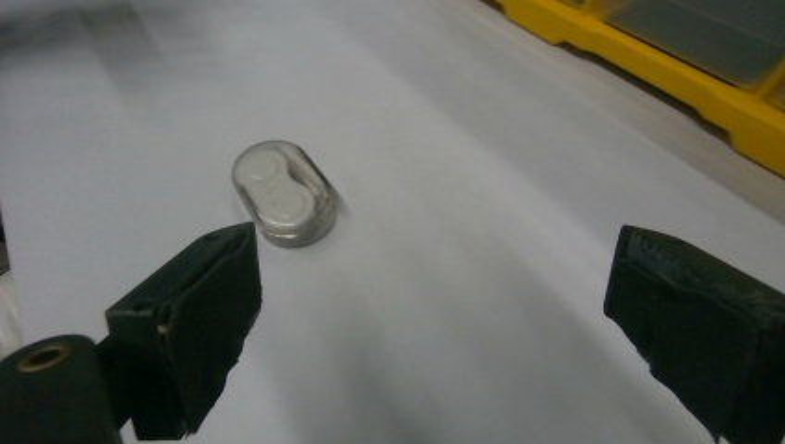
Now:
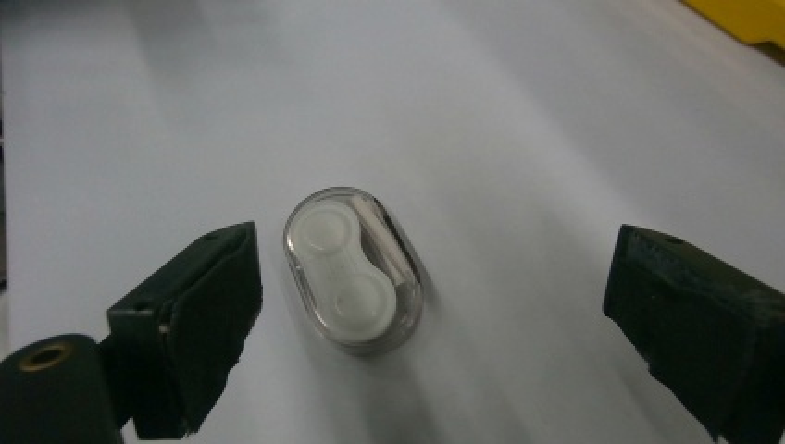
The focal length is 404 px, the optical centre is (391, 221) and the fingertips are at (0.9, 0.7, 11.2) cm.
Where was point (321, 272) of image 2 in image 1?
[260, 191]
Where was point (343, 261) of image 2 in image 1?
[276, 183]
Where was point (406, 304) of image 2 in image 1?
[321, 205]
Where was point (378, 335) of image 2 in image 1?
[303, 225]
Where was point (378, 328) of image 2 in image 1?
[302, 219]
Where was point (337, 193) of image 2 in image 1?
[270, 143]
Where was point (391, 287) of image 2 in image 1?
[311, 196]
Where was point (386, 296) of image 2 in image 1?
[307, 201]
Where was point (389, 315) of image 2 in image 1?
[309, 211]
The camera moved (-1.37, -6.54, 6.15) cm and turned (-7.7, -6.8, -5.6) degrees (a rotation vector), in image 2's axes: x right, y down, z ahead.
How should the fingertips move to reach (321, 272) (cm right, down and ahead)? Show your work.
In image 1: (260, 191)
Lens distortion: small
Corrected for the turn = (260, 191) rotated by (7.7, 6.8, 5.6) degrees = (315, 127)
Disparity in y = 127 − 272 = -145 px
Pixels from centre = 127 − 221 = -94 px
Depth = (focal length × move down − pixels from centre × move ahead) / disparity = (404 × (-6.54) − (-94) × 6.15) / (-145) = (-2642.16 − (-578.1)) / (-145) = -2064.06 / (-145) = 14.2 cm
Right of the camera = (x − centre x) × depth / focal length = (321 − 391) × 14.2 / 404 = -2.5 cm
Down from the camera = (y − centre y) × depth / focal length = (272 − 221) × 14.2 / 404 = 1.8 cm
From the fingertips = (right, down, depth) − fingertips = (-2.5, 1.8, 14.2) − (0.9, 0.7, 11.2) = (-3.4, 1.1, 3.0) cm
Between the fingers? no
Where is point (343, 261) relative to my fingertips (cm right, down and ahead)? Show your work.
In image 1: (276, 183)
Lens distortion: small
Corrected for the turn = (276, 183) rotated by (7.7, 6.8, 5.6) degrees = (331, 120)
Disparity in y = 120 − 261 = -141 px
Pixels from centre = 120 − 221 = -101 px
Depth = (focal length × move down − pixels from centre × move ahead) / disparity = (404 × (-6.54) − (-101) × 6.15) / (-141) = (-2642.16 − (-621.15)) / (-141) = -2021.01 / (-141) = 14.3 cm
Right of the camera = (x − centre x) × depth / focal length = (343 − 391) × 14.3 / 404 = -1.7 cm
Down from the camera = (y − centre y) × depth / focal length = (261 − 221) × 14.3 / 404 = 1.4 cm
From the fingertips = (right, down, depth) − fingertips = (-1.7, 1.4, 14.3) − (0.9, 0.7, 11.2) = (-2.6, 0.7, 3.1) cm
Between the fingers? no
